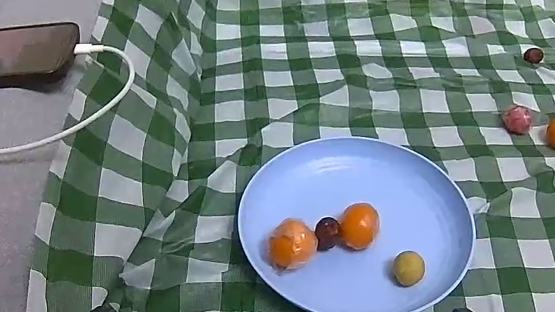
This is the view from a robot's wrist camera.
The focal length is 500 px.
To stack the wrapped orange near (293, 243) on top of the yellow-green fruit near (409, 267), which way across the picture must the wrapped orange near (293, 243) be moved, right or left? right
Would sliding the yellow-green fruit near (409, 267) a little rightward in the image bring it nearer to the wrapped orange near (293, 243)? no
